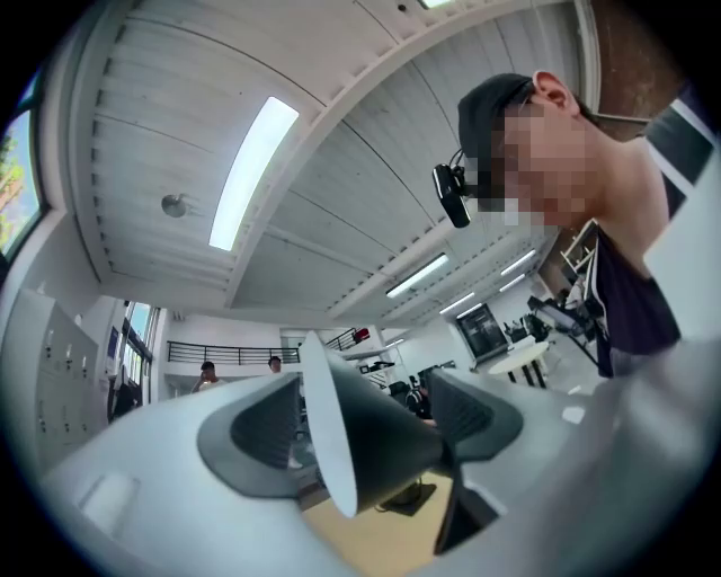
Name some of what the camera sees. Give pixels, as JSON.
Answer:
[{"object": "cone", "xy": [389, 444]}]

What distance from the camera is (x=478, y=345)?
627.9 cm

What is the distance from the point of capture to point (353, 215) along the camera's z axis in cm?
172.8

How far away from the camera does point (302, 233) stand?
1.715 m

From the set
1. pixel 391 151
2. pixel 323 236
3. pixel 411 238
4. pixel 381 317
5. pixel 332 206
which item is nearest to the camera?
pixel 391 151

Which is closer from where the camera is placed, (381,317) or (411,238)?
(411,238)

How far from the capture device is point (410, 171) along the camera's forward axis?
1.450m

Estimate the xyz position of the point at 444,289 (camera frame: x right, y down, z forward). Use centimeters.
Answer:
(201.9, 0.8, 409.7)

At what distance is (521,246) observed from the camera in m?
3.634

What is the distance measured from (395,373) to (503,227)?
12.669 feet

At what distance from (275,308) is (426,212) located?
8.902ft

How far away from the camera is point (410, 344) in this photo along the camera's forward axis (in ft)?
18.314

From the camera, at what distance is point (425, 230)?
7.382 feet

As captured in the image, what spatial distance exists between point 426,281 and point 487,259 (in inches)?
57.97

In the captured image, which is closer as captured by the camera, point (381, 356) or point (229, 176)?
point (229, 176)

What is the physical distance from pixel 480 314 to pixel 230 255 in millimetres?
7754

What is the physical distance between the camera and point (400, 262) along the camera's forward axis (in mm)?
2498

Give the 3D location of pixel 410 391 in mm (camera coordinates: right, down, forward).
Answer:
(629, 1422, 2099)
